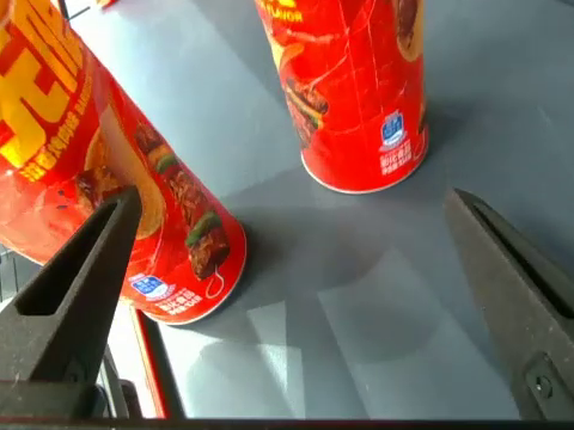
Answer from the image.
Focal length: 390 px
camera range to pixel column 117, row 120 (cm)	11.8
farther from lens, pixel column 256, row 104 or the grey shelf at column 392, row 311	pixel column 256, row 104
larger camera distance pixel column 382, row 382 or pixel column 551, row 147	pixel column 551, row 147
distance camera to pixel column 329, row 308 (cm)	18.1
